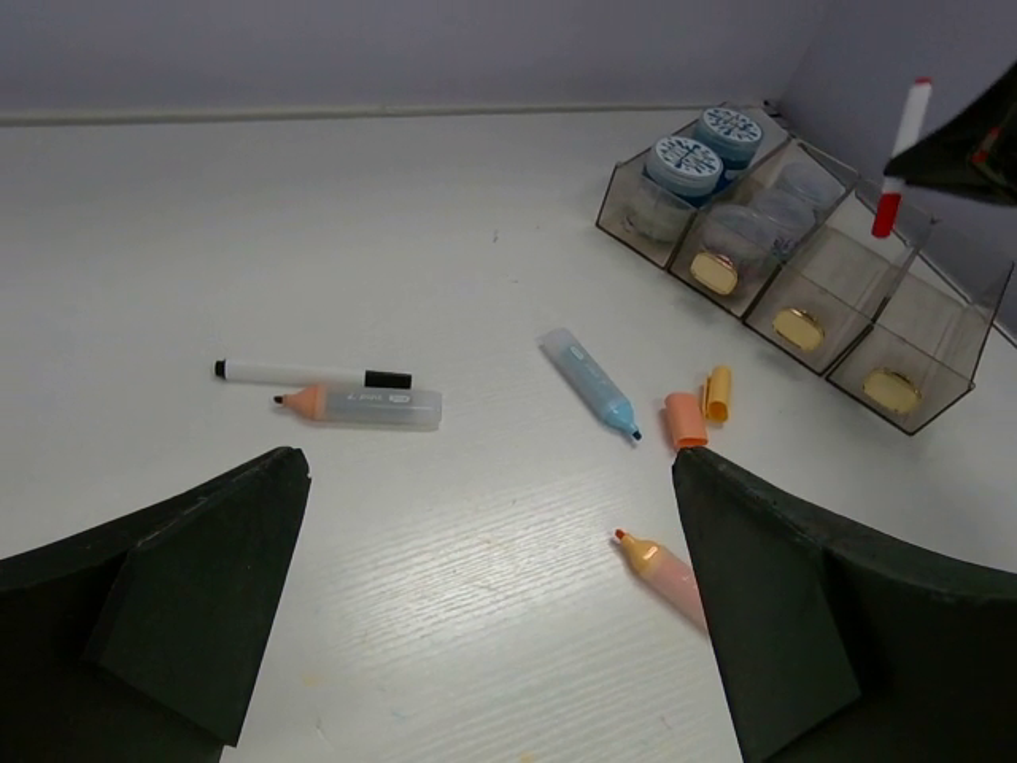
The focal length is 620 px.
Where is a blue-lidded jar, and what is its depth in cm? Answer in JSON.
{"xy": [733, 134], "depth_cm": 57.3}
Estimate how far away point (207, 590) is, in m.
0.104
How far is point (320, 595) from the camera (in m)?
0.320
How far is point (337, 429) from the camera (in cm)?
38.1
